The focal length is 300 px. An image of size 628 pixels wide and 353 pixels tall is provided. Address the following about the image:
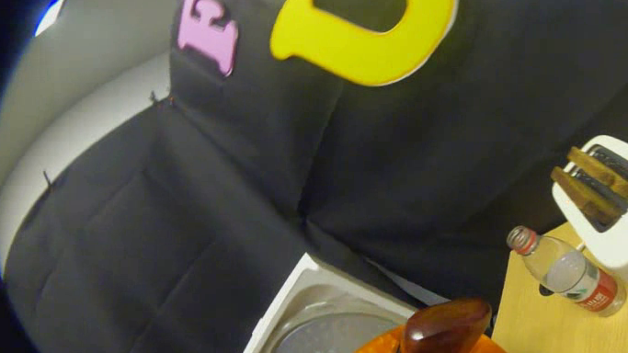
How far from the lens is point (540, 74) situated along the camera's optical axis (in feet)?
1.086

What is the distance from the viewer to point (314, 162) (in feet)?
2.185

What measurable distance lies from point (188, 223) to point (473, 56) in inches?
35.03

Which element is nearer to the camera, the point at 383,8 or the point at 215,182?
the point at 383,8

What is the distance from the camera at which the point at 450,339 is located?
2.42 inches

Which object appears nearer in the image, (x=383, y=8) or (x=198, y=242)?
(x=383, y=8)

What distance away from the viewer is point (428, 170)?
52.9 cm

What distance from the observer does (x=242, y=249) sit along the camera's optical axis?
0.789 meters

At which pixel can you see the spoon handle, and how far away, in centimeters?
(438, 343), 6.2 centimeters

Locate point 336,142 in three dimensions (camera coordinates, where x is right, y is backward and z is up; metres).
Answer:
(0.043, -0.602, 0.077)

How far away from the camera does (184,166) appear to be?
783mm

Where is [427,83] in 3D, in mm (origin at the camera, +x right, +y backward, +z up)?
(175, -440, 179)

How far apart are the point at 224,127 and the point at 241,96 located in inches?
4.11

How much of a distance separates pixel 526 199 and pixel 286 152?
525mm

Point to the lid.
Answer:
(311,340)

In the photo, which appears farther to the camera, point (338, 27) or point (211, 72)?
point (211, 72)

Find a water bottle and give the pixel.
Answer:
(574, 277)

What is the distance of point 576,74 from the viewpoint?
29.4 cm

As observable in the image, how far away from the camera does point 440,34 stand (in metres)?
0.398

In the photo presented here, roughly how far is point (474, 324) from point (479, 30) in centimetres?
48.2
